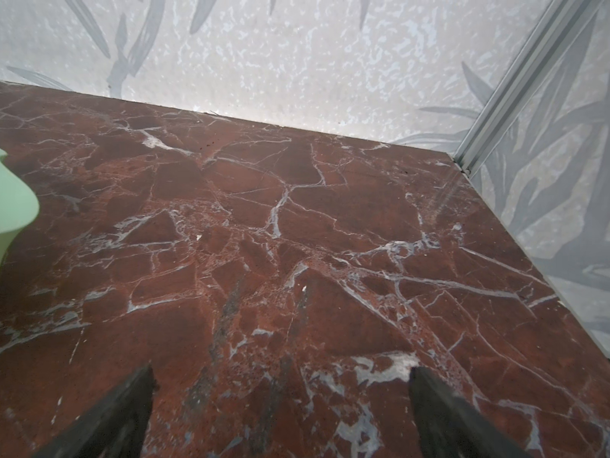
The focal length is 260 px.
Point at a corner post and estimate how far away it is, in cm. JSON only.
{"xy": [526, 83], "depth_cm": 36.3}
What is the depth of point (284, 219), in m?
0.264
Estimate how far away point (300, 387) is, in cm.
16.2
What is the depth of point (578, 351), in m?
0.208
